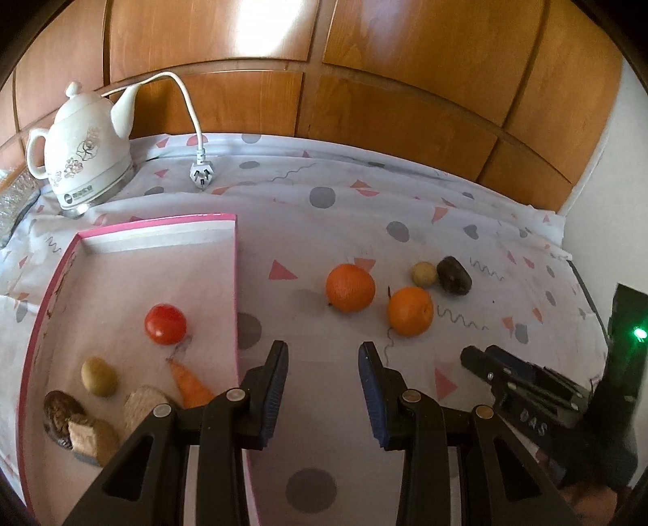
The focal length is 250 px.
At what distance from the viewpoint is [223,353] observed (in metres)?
0.153

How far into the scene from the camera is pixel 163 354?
0.142 metres

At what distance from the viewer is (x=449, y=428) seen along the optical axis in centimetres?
6.2

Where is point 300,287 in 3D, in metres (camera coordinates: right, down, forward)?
(-0.017, 0.004, 0.206)

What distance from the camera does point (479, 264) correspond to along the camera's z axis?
0.286m

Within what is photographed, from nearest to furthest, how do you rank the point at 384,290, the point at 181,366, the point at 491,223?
the point at 181,366
the point at 384,290
the point at 491,223

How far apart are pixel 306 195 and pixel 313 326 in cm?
16.1

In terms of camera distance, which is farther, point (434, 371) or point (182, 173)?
point (182, 173)

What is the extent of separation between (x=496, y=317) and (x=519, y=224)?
33.8 centimetres

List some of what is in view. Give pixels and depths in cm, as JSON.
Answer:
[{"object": "dark fruit", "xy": [453, 275], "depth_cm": 22.7}, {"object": "small yellowish fruit", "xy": [423, 274], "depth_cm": 23.0}]

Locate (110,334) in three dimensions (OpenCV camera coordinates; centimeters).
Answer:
(-16.4, 4.1, 13.8)

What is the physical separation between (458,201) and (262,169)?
1.086 feet

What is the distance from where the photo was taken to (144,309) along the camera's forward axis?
0.520 ft

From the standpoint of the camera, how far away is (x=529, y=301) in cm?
26.6

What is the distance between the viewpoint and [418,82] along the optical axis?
0.285m

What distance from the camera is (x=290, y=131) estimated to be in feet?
1.176

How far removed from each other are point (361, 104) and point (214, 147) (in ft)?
0.805

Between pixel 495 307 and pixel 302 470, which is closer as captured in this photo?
pixel 302 470
